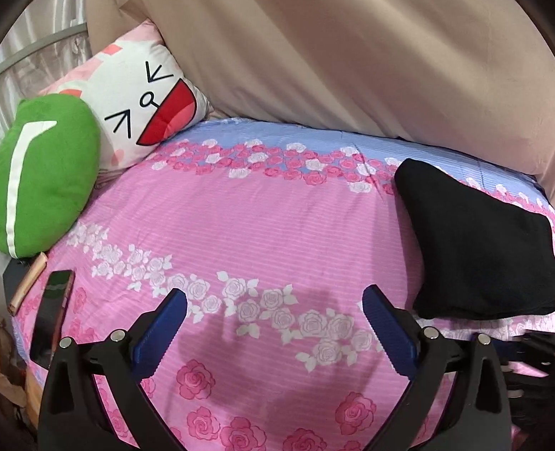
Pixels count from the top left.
Operator: What's the distance to the bedspread seen at (260, 221) from the camera position, in centimeters?
Robot: About 27.8 centimeters.
Operator: As seen in the photo, which lies farther from the camera: the point at (411, 121) or the point at (432, 84)?
Robot: The point at (411, 121).
Operator: Find the distance between the point at (267, 342) and the bedspread seen at (260, 221). Report lengths in centimeters.
Robot: About 15.1 centimeters.
